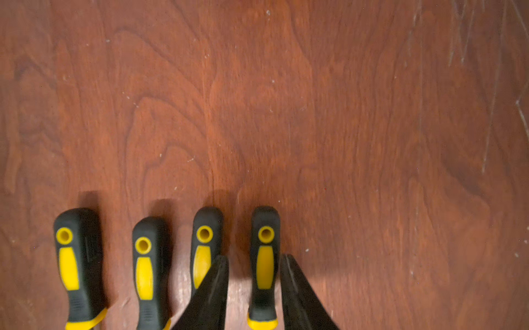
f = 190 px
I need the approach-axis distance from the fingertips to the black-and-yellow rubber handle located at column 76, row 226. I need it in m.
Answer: The black-and-yellow rubber handle located at column 76, row 226 is 0.009 m ahead.
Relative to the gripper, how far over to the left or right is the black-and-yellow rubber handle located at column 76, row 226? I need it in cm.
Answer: 9.5 cm left.
